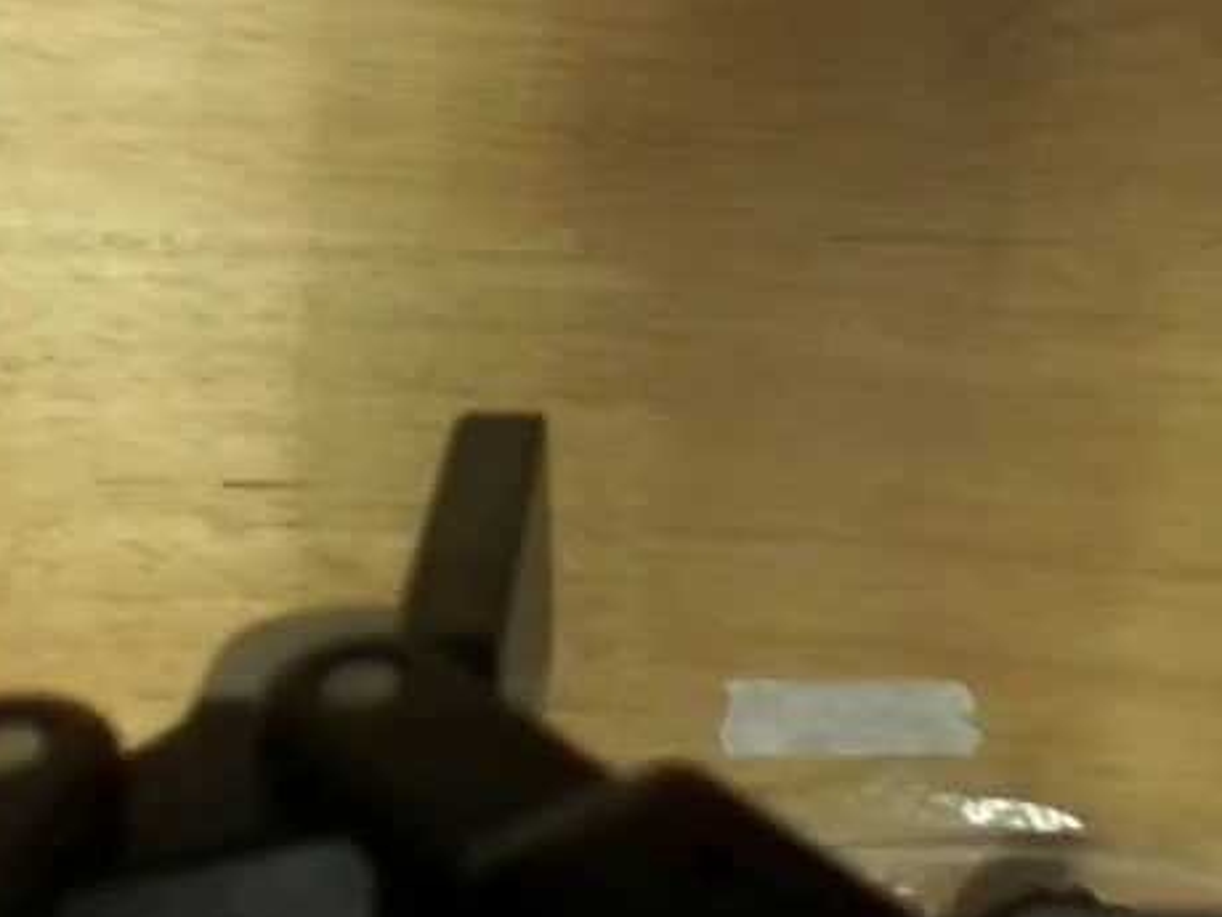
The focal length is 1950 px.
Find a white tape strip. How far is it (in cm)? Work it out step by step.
Pixel: (851, 721)
Edges: (721, 720), (976, 720)
Apparent size = 976 - 721 = 255 px
Actual size ≈ 4.1 cm
Depth = focal length × actual size / apparent size = 1950 × 4.1 / 255 = 31.4 cm
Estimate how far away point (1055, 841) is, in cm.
31.5
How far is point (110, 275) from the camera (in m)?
0.281
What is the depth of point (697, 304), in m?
0.290
